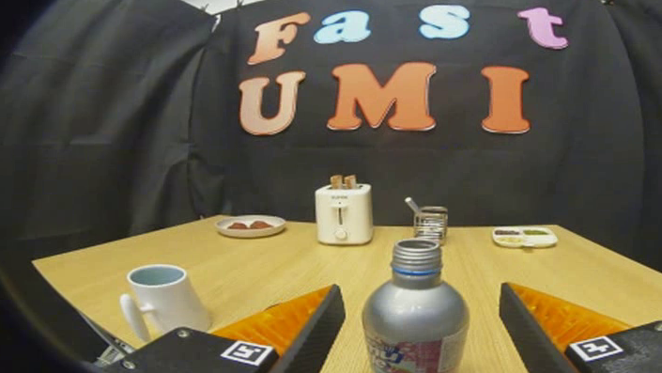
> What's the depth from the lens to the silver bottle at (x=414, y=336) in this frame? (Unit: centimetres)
Approx. 16.0 centimeters
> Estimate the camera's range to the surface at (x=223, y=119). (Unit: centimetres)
Approx. 124.1 centimeters
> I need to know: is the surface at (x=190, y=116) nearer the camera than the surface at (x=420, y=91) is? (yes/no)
No
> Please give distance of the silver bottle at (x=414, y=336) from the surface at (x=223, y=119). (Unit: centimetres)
Approx. 128.0 centimeters
